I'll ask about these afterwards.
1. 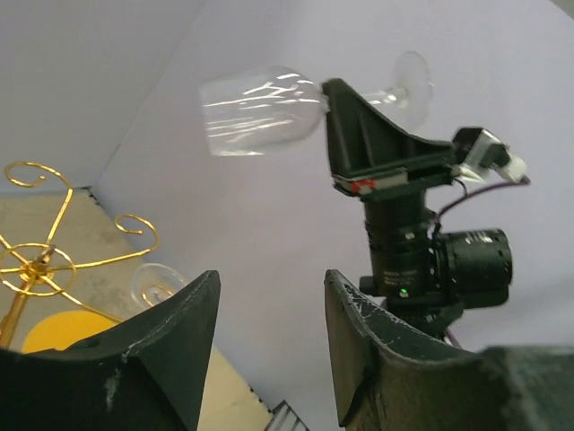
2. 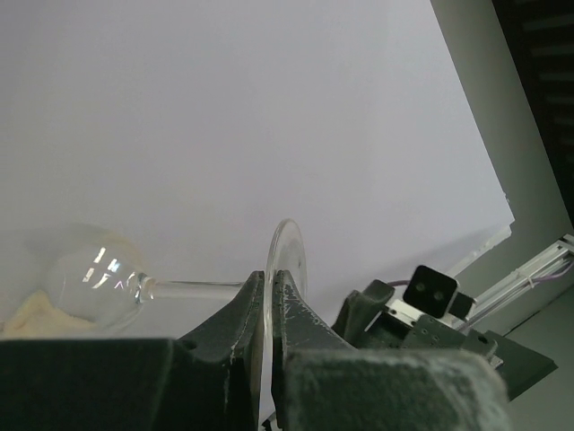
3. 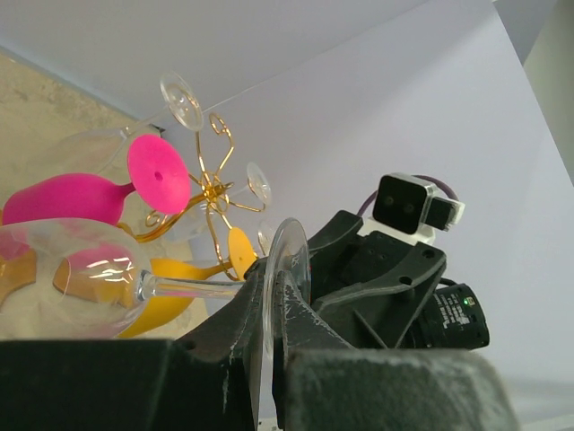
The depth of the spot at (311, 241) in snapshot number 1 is 721 millimetres.
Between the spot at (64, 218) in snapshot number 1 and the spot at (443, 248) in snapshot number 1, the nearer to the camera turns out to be the spot at (443, 248) in snapshot number 1.
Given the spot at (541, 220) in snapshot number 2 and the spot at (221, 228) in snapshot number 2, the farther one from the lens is the spot at (541, 220) in snapshot number 2.
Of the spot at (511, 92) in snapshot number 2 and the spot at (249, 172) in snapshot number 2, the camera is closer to the spot at (249, 172) in snapshot number 2.
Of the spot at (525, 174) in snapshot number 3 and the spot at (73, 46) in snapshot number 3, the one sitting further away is the spot at (525, 174) in snapshot number 3.
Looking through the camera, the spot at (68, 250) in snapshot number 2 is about 519 millimetres away.
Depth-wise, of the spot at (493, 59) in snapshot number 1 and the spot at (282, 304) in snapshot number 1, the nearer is the spot at (493, 59) in snapshot number 1.
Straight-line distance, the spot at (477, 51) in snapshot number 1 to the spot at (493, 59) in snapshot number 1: 31 millimetres.
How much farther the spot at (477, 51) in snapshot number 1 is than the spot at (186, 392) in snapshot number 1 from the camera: 504 millimetres.
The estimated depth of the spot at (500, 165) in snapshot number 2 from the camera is 2246 millimetres.
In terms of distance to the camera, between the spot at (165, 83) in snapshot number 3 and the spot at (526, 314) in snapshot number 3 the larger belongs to the spot at (526, 314) in snapshot number 3.
